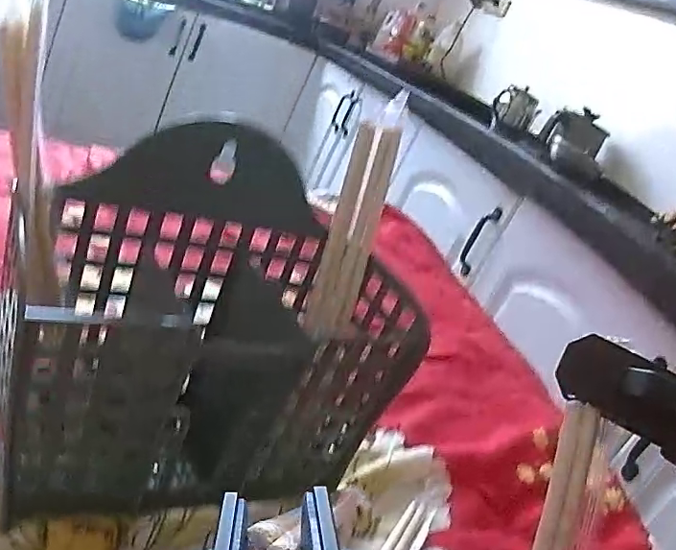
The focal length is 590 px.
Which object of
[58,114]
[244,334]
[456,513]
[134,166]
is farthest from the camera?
[58,114]

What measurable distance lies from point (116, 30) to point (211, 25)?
295 mm

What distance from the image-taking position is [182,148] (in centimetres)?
23.7

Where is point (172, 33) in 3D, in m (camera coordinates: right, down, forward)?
(-0.490, -0.775, 1.702)

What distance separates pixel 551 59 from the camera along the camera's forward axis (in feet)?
5.636

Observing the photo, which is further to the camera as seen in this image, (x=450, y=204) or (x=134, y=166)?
(x=450, y=204)

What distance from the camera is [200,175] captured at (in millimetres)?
247

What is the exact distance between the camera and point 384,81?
1371 mm

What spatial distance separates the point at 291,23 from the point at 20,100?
199.5cm

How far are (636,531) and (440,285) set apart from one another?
1.080 ft

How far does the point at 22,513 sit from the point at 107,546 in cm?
3.8

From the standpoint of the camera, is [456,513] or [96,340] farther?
[456,513]

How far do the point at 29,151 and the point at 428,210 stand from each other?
3.149ft

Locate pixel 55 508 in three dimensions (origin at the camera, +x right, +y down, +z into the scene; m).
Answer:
(-0.114, 0.092, 0.205)

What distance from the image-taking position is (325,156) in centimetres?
162.7

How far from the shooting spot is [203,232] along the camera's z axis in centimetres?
26.4

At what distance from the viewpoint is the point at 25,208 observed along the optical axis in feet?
0.641

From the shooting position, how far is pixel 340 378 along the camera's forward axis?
0.252m

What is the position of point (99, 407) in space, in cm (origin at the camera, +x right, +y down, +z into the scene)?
(-8.4, 4.5, 19.3)

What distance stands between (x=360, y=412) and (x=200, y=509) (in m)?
0.086

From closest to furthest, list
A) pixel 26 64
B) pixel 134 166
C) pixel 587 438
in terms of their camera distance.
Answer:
pixel 587 438, pixel 26 64, pixel 134 166

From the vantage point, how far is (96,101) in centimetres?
174.4

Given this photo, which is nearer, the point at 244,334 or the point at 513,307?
the point at 244,334
